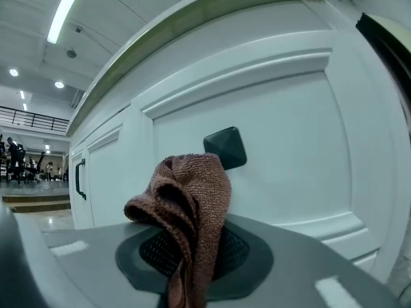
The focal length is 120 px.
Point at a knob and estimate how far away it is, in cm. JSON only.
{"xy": [226, 148], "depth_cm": 8.8}
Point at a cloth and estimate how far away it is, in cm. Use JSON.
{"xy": [185, 221], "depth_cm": 7.5}
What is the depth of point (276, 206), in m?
0.085
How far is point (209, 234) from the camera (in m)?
0.075
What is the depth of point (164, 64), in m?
0.158
